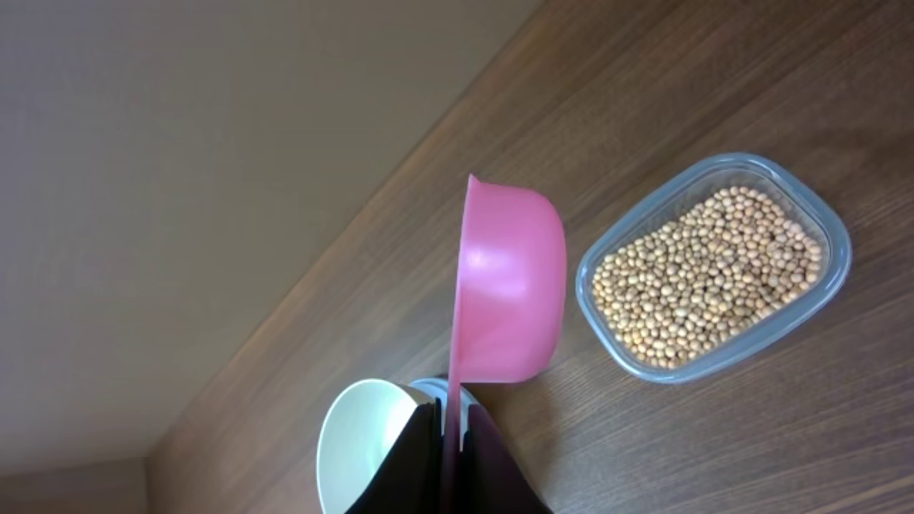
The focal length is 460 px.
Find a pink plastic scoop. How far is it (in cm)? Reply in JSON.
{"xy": [509, 301], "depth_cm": 9.5}
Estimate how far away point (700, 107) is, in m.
0.391
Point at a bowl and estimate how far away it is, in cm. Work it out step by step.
Pixel: (729, 170)
Opposite edges: (657, 189), (766, 346)
Size in the image = sqrt((766 - 657)^2 + (346 - 189)^2) = 191 px
Physical size: about 12.3 cm
Depth = focal length * physical size / size in the image = 460 * 12.3 / 191 = 29.6 cm
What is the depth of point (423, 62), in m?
0.513
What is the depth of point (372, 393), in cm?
46.2
